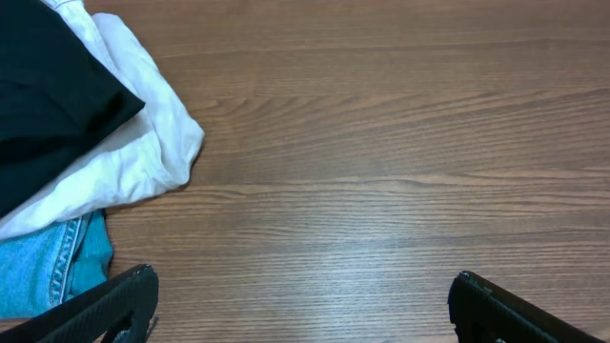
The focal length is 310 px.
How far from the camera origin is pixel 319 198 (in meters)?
0.34

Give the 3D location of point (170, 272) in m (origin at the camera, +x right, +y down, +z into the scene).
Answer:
(-0.132, 0.097, 0.299)

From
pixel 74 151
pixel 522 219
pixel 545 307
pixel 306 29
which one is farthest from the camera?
pixel 306 29

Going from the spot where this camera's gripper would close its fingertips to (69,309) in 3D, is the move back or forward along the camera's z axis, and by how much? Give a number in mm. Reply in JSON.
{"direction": "back", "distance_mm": 31}

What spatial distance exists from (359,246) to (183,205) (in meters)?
0.19

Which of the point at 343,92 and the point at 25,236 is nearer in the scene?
the point at 25,236

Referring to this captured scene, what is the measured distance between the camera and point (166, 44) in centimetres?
44.6

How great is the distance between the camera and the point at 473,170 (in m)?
0.36

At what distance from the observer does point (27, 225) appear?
271mm

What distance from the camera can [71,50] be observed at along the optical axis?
0.912 feet

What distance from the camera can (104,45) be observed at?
1.096 ft

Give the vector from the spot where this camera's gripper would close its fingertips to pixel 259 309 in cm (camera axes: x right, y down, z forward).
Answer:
(-4.2, 9.2, 18.9)

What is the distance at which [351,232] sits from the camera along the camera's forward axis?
1.048 feet

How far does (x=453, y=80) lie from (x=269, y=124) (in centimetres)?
25.8

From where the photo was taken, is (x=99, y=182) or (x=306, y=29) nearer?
(x=99, y=182)

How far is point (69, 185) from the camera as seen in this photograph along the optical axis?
0.28 meters

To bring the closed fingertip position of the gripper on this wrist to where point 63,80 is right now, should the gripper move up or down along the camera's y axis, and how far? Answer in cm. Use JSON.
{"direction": "up", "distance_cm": 11.0}

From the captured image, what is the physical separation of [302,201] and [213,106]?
0.17m

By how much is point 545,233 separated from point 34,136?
18.82 inches

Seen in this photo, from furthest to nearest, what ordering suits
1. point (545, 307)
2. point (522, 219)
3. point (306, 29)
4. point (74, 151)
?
point (306, 29) → point (522, 219) → point (545, 307) → point (74, 151)

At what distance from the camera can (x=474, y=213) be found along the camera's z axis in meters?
0.33

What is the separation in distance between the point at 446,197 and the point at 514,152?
0.365 feet

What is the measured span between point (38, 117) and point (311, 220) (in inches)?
9.80

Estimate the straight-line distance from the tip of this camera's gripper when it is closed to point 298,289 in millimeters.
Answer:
213

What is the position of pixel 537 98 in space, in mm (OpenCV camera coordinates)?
(307, -98, 408)

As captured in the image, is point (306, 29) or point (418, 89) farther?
point (306, 29)

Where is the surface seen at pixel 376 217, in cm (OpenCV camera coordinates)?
(7.5, 4.8, 32.8)
